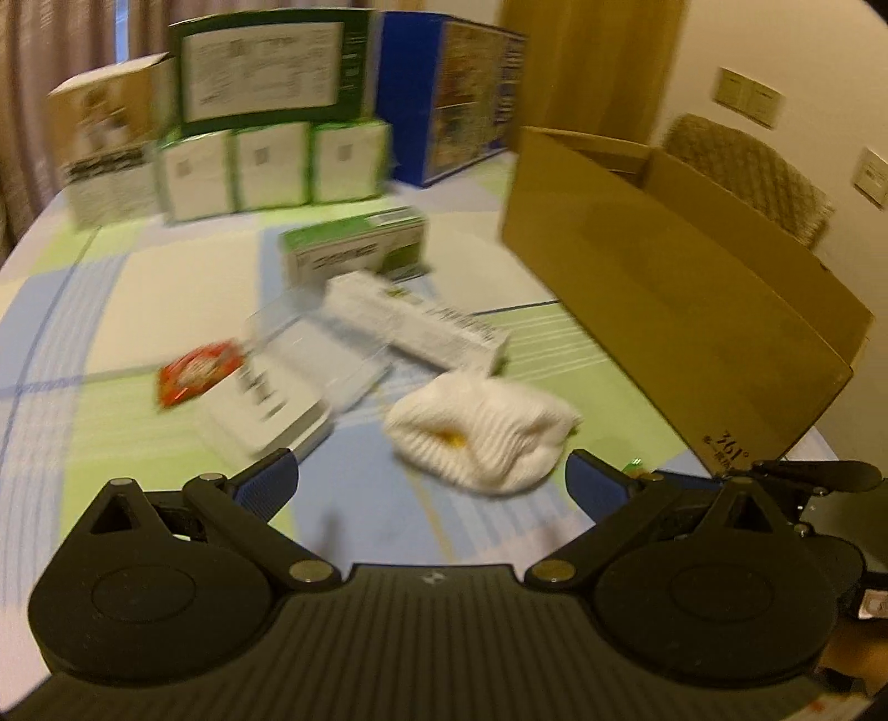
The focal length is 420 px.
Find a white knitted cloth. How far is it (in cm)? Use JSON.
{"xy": [492, 436], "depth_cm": 19.6}
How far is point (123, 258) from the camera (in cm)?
33.0
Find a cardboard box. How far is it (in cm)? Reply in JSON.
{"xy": [722, 316], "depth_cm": 21.4}
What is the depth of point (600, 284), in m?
0.31
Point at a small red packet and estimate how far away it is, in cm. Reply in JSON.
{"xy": [189, 376], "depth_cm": 23.9}
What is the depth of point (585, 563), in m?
0.06
